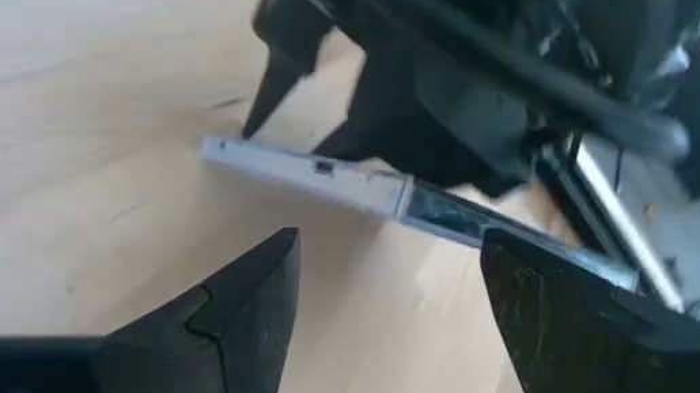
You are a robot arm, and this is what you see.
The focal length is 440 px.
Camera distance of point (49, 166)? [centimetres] 16
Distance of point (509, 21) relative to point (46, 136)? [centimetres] 17
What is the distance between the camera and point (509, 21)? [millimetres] 126
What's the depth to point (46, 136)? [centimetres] 16
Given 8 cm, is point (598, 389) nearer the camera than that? yep
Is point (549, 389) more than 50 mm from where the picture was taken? yep
